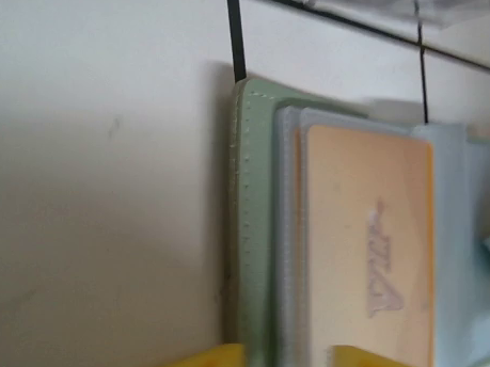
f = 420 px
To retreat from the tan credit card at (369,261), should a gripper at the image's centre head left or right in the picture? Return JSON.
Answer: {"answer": "left"}
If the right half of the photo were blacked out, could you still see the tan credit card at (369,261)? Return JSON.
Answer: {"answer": "no"}
